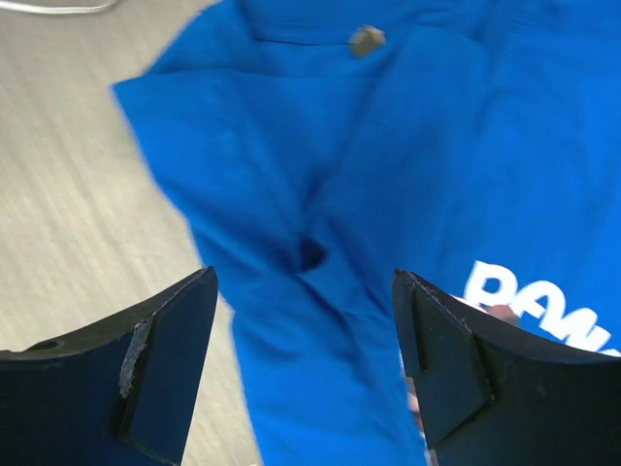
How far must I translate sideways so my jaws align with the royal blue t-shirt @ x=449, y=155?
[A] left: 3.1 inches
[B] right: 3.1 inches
[B]
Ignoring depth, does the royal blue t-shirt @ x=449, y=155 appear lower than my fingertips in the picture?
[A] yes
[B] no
[B]
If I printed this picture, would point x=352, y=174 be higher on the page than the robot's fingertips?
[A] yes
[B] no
[A]
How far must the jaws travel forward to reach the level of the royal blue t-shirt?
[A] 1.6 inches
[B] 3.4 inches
[B]
